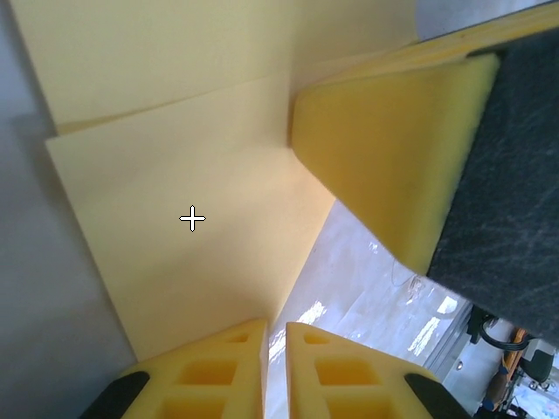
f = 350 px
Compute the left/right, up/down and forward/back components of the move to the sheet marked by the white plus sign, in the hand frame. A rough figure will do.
left by 2 centimeters, then up by 4 centimeters, then back by 1 centimeter
